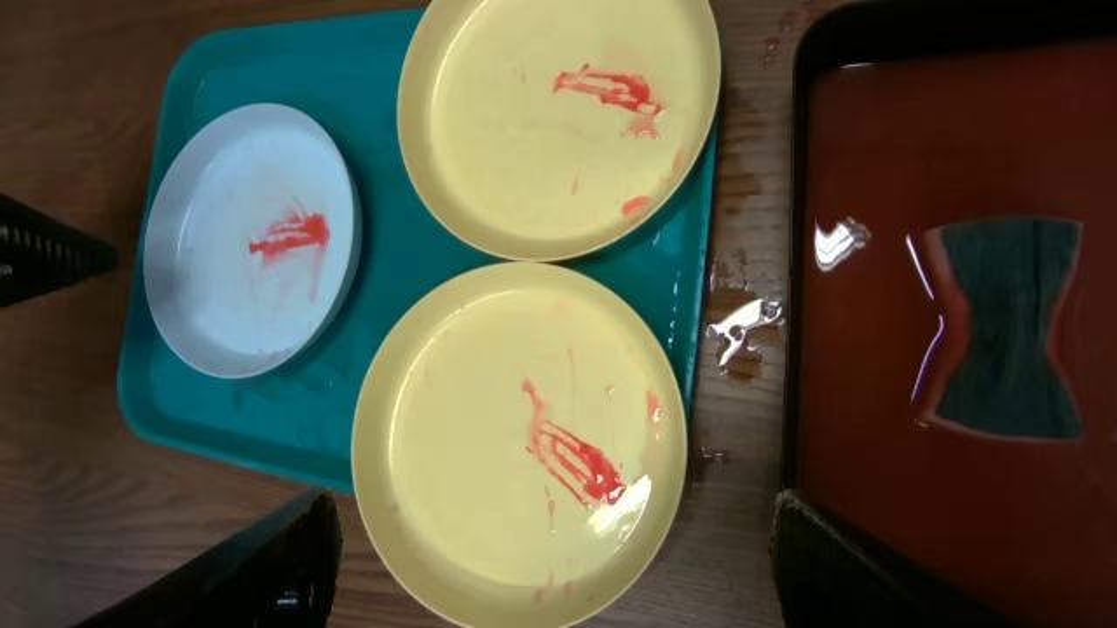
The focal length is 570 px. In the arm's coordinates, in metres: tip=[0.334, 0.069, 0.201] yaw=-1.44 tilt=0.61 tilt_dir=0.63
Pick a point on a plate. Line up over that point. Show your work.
Plate: at (520, 426)
Where the gripper would land: (677, 423)
Offset right in the image ≈ -0.085 m
Offset up in the image ≈ -0.006 m
Image right, in the arm's axes = (cos(yaw), sin(yaw)) = (cos(-1.44), sin(-1.44)) = (0.130, -0.991)
Image up, in the arm's axes = (-sin(yaw), cos(yaw)) = (0.991, 0.130)
Move = offset right · image right + offset up · image up = -0.085 · (0.130, -0.991) + (-0.006) · (0.991, 0.130) = (-0.017, 0.083) m
Goal = tip + move = (0.334, 0.069) + (-0.017, 0.083) = (0.317, 0.152) m
Distance to move = √((-0.017)² + 0.083²) = 0.085 m
Lined up before the move (within 0.02 m)? 0.085 ≥ 0.02, so no
